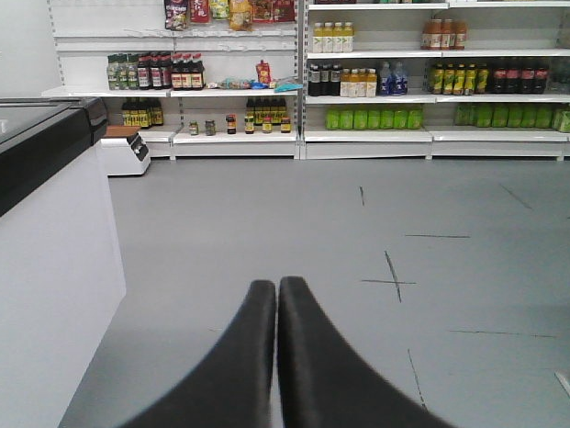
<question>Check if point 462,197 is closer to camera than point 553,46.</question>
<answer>Yes</answer>
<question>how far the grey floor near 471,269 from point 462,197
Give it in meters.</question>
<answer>Roughly 0.80 meters</answer>
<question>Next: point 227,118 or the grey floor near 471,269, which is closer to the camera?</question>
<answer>The grey floor near 471,269</answer>
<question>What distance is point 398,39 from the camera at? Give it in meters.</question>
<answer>Roughly 3.22 meters</answer>
